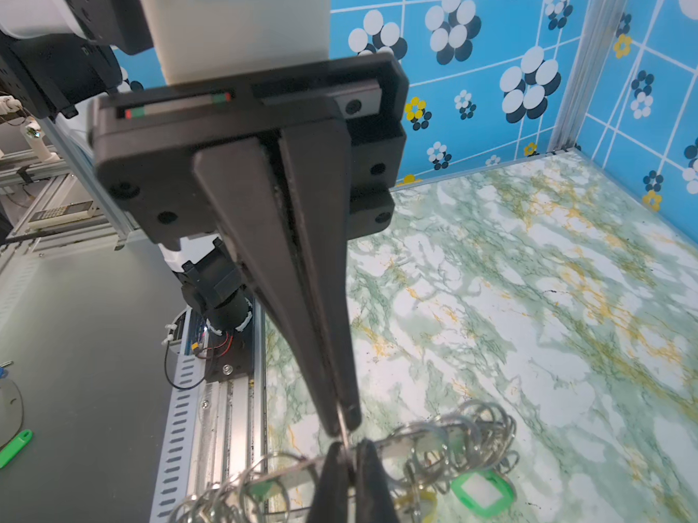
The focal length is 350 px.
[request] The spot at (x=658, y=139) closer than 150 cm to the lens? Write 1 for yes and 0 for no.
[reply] 1
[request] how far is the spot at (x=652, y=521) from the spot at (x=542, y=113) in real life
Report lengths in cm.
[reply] 72.2 cm
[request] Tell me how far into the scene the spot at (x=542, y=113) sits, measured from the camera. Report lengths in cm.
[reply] 78.4 cm
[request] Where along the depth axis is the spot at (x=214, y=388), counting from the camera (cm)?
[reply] 48.7 cm
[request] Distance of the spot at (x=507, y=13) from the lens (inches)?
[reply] 25.1 in
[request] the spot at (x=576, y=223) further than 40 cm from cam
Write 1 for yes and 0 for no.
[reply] 1
